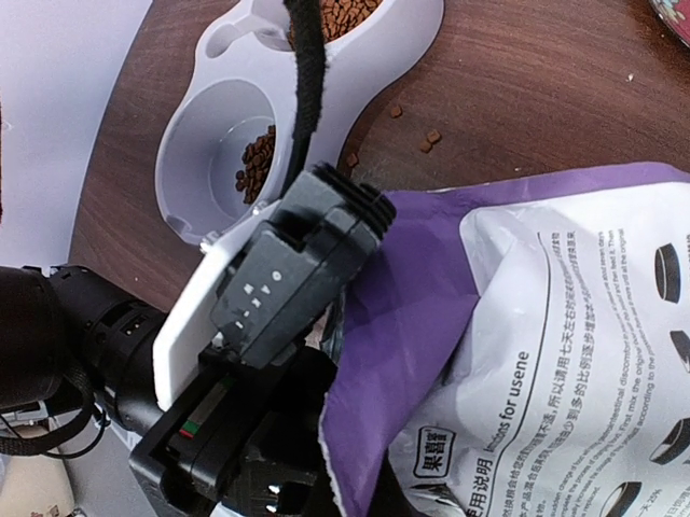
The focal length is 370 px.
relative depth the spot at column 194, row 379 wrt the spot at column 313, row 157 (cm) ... -12.5
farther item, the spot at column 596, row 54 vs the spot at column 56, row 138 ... spot at column 56, row 138
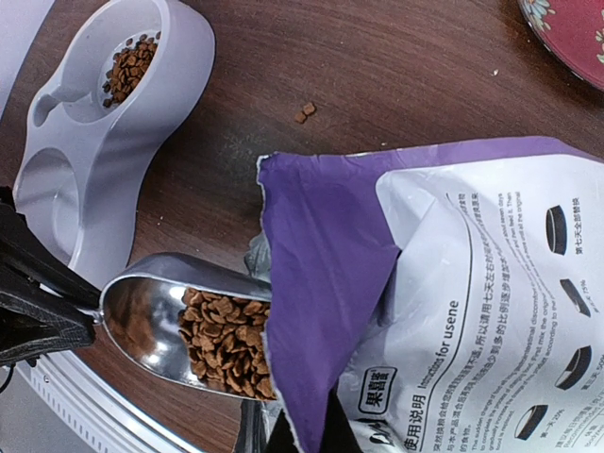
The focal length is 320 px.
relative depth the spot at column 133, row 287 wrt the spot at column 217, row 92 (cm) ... -12.8
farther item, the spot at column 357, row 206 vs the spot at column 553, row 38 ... spot at column 553, row 38
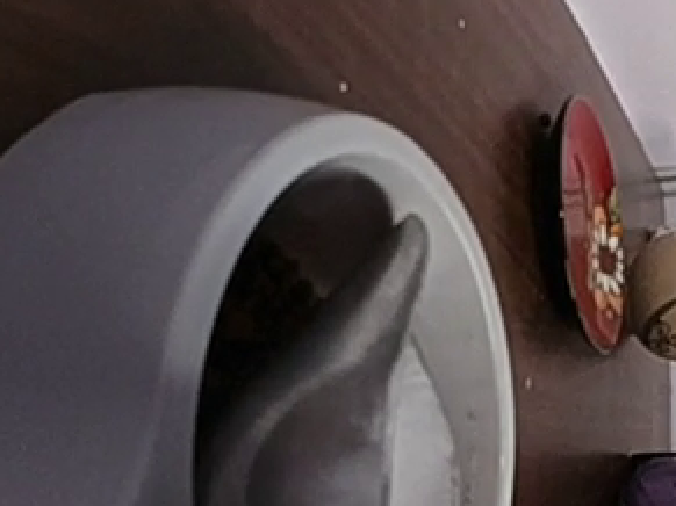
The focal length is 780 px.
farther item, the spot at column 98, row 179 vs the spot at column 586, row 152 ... spot at column 586, row 152
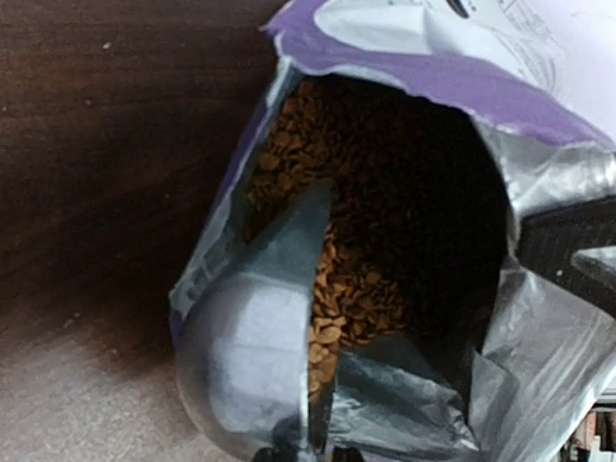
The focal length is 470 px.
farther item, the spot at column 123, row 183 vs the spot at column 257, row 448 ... spot at column 123, row 183
